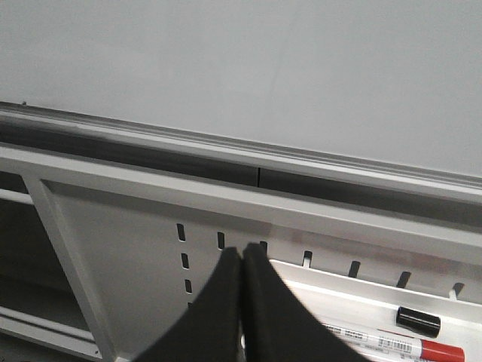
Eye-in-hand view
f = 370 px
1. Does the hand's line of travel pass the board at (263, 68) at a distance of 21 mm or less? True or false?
False.
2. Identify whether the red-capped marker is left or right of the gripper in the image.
Right.
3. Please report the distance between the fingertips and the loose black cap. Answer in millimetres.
Approximately 261 mm.
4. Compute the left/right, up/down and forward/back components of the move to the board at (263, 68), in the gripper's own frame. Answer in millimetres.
Right 14 mm / up 51 mm / forward 141 mm.
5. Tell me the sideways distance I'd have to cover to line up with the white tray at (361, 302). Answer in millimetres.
Right 107 mm.
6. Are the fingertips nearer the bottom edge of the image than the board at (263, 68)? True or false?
True.
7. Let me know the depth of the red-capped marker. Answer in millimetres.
Approximately 299 mm.
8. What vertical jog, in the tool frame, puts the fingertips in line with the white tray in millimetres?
Down 154 mm.
